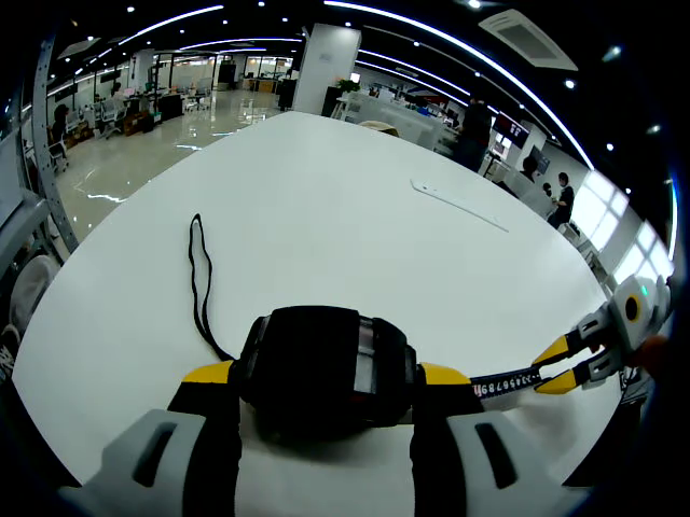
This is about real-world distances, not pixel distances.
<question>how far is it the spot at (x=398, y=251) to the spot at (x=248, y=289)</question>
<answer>Approximately 17.6 centimetres.</answer>
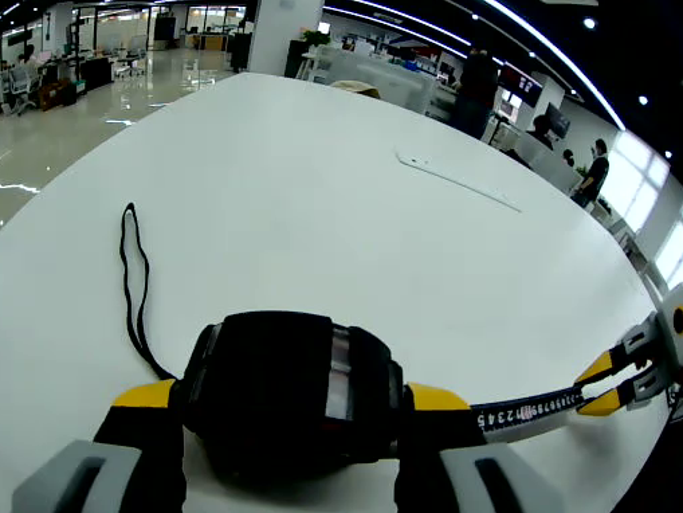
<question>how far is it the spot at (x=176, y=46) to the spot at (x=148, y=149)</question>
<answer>Approximately 682.8 centimetres.</answer>
